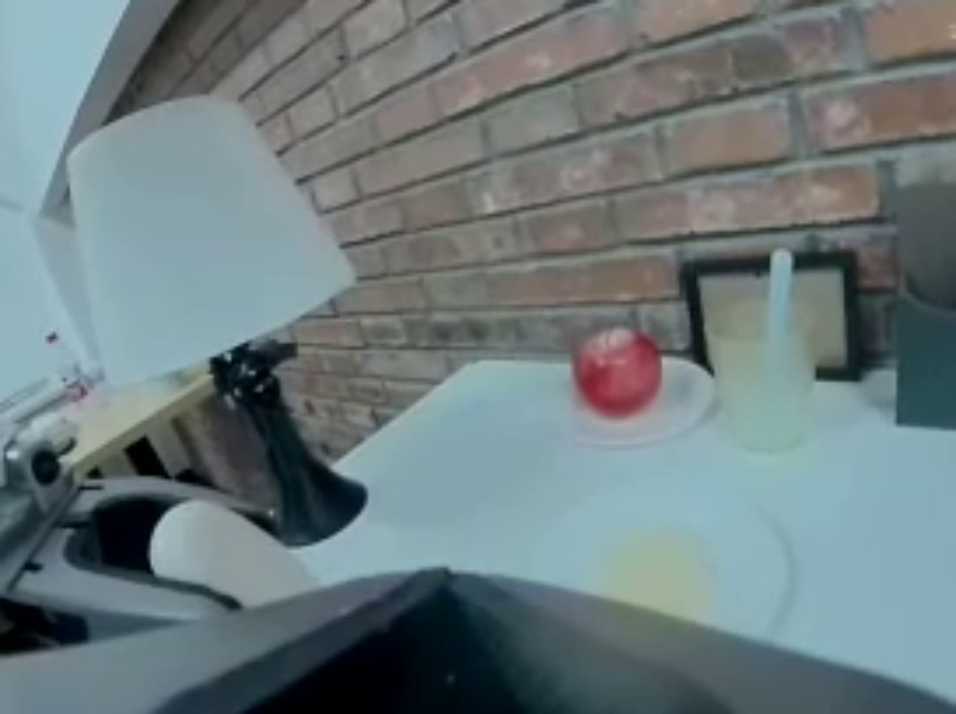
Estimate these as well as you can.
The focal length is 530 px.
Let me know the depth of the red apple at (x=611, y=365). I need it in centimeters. 41.8 centimeters or so.
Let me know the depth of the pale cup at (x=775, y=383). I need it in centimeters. 32.2 centimeters or so.
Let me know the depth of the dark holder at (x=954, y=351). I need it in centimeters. 27.9 centimeters or so.
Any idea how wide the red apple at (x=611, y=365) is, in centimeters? It's about 7.1 centimeters across.
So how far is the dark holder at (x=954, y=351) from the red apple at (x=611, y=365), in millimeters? That's roughly 244 millimeters.
